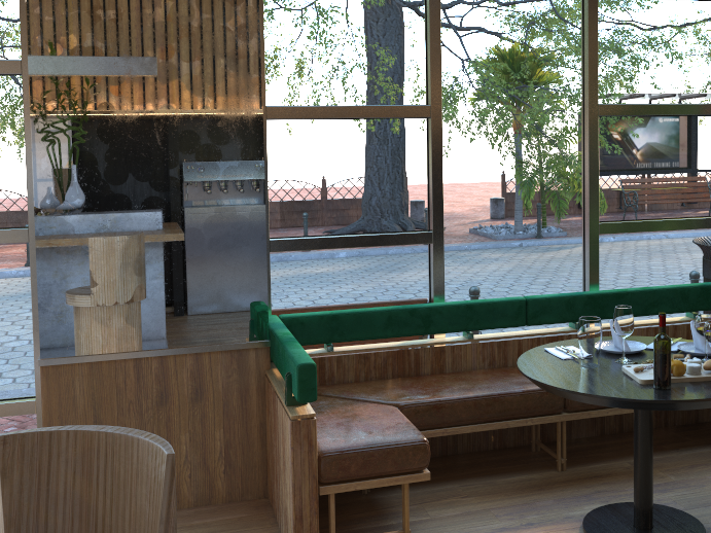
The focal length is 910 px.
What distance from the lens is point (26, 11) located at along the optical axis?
4.09m

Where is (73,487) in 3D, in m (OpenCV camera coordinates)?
(-0.62, 0.49, 2.15)

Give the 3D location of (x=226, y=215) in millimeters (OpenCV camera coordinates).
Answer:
(-609, -246, 4412)

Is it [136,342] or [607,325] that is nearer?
[136,342]

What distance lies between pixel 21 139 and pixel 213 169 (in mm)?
994

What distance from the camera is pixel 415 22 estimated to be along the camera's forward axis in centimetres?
494

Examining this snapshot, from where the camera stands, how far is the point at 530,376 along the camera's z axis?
3.82 m

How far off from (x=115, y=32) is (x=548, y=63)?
241 cm

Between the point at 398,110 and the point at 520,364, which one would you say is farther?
the point at 398,110

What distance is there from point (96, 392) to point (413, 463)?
1521 millimetres

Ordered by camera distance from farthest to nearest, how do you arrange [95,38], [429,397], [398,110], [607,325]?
[607,325] → [398,110] → [429,397] → [95,38]

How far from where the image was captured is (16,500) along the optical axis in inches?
83.9

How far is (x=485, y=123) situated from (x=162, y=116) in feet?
6.00

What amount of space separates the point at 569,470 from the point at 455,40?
7.89 ft

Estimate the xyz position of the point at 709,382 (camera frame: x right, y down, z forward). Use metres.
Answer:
(1.42, 0.47, 3.62)

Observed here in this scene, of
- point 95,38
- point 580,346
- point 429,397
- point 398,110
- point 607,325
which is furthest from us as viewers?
point 607,325

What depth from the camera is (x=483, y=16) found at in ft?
16.5

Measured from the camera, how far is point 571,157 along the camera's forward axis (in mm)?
5257

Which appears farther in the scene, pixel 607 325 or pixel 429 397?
pixel 607 325

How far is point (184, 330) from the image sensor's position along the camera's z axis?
14.6 ft

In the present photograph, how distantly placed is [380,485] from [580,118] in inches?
99.1

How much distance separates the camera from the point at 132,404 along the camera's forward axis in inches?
174

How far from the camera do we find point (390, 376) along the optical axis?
497 cm
